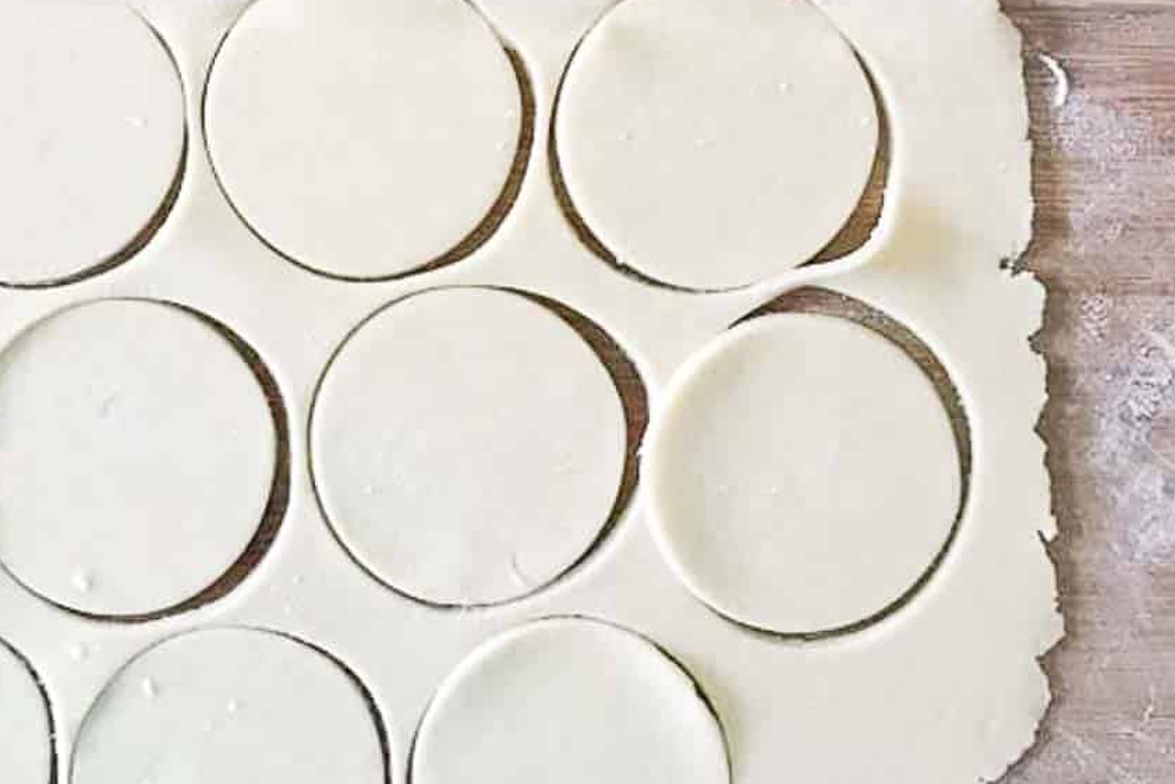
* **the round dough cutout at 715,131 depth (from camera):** 0.851 m
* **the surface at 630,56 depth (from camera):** 0.852 m
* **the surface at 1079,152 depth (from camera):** 0.854 m
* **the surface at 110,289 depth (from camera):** 0.851 m
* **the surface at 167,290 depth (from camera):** 0.851 m
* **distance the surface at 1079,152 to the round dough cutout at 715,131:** 0.089 m
